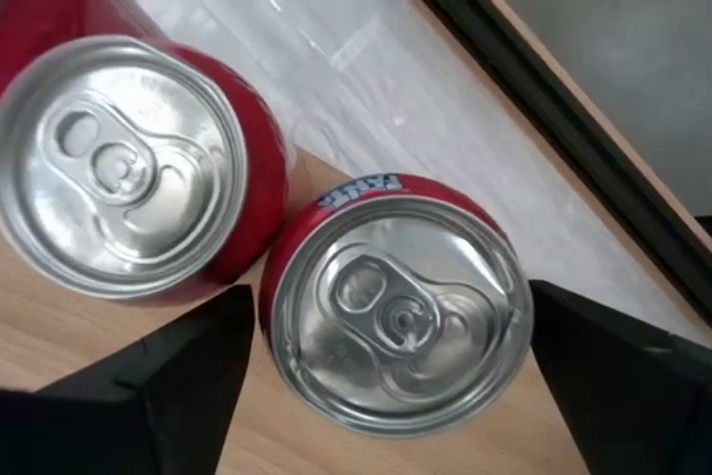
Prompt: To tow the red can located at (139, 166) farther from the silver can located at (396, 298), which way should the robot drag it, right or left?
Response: left

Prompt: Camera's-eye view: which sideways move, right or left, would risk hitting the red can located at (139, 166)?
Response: left

